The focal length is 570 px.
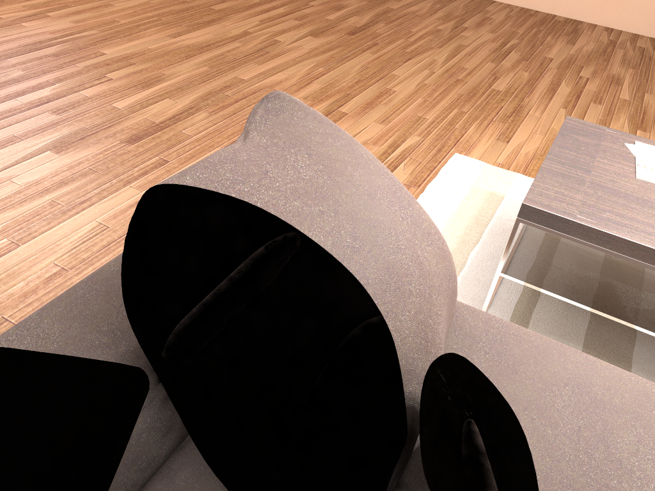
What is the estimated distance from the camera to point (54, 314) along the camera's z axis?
932 millimetres

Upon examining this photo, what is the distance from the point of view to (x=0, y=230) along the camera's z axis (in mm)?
2263

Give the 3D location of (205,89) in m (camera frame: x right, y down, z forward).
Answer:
(-0.77, -0.99, 3.59)

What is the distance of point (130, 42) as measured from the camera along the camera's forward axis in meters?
4.10

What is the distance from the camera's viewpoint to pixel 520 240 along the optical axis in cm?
213

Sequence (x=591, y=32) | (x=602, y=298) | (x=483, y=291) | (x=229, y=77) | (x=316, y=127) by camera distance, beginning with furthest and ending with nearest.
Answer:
(x=591, y=32) → (x=229, y=77) → (x=483, y=291) → (x=602, y=298) → (x=316, y=127)

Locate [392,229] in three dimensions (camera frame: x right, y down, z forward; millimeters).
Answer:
(114, -28, 997)

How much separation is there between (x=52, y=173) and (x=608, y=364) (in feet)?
7.93

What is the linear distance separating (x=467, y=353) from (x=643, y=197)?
1080 mm

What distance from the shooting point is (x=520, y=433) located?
0.88 m

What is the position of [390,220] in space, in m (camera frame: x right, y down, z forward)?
(0.11, -0.05, 1.01)

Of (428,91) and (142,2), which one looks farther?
(142,2)

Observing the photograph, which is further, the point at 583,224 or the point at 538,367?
the point at 583,224

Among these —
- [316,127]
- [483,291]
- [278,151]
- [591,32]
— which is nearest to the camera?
[278,151]

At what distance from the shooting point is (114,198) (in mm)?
2526

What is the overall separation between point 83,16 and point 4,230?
2833 millimetres

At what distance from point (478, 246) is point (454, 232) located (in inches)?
5.1

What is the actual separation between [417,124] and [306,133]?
2.52 metres

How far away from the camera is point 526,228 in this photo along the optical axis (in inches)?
86.8

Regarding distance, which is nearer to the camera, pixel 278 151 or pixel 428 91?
pixel 278 151

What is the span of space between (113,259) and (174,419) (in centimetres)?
32

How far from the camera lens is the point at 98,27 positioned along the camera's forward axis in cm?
427

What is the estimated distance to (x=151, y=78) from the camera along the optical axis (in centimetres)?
363
